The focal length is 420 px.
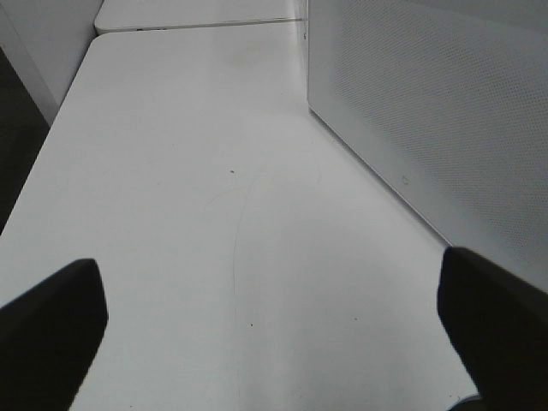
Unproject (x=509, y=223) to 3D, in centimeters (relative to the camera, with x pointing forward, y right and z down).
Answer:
(32.4, 18.0, 2.8)

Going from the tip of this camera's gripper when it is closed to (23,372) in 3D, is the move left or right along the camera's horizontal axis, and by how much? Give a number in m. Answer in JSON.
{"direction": "left", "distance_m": 0.049}

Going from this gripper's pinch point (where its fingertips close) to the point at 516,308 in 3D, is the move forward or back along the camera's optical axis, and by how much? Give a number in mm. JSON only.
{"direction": "back", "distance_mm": 33}

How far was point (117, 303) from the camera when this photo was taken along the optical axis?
394 millimetres

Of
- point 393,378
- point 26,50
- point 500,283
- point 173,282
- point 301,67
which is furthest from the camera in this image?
point 301,67

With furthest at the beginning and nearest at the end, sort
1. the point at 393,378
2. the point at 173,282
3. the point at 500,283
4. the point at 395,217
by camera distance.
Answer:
the point at 395,217 → the point at 173,282 → the point at 393,378 → the point at 500,283

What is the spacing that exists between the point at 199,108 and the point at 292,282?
290mm

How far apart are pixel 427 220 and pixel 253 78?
324 mm

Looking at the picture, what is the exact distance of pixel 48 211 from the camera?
0.47m

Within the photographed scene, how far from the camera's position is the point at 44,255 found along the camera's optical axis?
434 millimetres

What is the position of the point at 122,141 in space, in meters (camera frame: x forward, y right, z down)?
(0.541, -0.192, -0.057)

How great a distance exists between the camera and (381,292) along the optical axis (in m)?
0.39

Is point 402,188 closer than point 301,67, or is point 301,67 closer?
point 402,188

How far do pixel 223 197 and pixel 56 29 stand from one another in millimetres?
359

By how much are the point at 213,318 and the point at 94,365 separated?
10.4cm

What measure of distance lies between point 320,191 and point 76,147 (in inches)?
12.33

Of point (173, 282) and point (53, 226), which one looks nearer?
point (173, 282)

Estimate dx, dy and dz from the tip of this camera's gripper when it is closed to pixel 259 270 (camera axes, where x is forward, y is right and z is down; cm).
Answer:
(28.8, -1.3, 4.9)

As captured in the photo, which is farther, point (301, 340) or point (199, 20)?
point (199, 20)

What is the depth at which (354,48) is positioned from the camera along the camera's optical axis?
407 millimetres

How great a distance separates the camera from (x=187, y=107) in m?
0.58

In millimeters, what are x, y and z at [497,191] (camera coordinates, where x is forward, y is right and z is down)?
(320, 170, 4)

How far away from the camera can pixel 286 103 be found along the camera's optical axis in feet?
1.87

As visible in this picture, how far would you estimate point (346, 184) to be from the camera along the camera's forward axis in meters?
0.47

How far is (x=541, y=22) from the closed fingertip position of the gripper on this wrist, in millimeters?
229

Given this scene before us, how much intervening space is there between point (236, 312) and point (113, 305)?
11.6cm

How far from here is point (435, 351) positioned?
34.9cm
